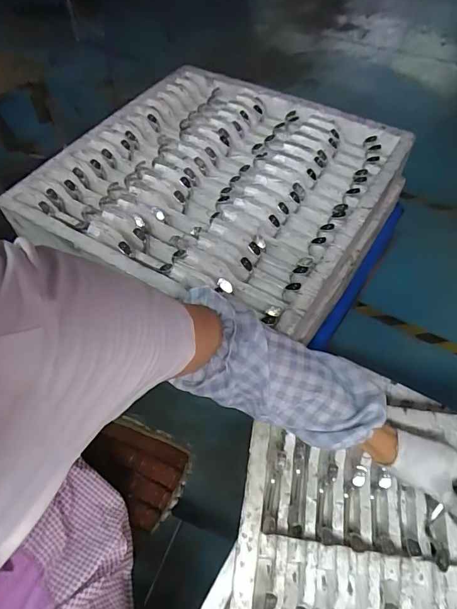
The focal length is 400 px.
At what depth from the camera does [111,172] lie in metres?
0.740

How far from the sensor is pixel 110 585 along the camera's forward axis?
428 mm

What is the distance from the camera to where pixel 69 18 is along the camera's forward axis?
2.195 meters

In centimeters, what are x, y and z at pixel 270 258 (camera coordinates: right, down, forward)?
(6.7, -7.3, 63.6)

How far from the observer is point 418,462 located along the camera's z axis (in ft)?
1.469

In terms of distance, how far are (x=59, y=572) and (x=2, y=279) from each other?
0.376 m

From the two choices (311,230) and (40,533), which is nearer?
(40,533)

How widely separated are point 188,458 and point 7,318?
0.547 m

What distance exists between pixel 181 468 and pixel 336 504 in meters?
0.251

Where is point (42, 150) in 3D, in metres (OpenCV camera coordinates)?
(-0.866, -0.719, 1.865)

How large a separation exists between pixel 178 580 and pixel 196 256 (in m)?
0.916

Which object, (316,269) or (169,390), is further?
(169,390)

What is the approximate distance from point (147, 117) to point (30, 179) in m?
0.261

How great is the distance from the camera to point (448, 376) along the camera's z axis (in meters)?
1.451

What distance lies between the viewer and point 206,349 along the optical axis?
0.412 meters

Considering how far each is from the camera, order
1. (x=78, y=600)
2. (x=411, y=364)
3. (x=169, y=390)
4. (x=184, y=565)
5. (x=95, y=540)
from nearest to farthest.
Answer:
1. (x=78, y=600)
2. (x=95, y=540)
3. (x=184, y=565)
4. (x=169, y=390)
5. (x=411, y=364)

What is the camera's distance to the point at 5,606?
37.5cm

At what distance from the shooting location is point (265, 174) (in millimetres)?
697

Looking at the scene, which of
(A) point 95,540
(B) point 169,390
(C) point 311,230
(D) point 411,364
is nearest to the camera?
(A) point 95,540

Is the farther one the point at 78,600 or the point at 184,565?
the point at 184,565

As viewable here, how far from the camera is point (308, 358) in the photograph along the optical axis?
451 millimetres

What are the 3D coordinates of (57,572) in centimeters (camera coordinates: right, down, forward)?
(-17.8, 28.0, 41.0)

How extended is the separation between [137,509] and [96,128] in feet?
2.234
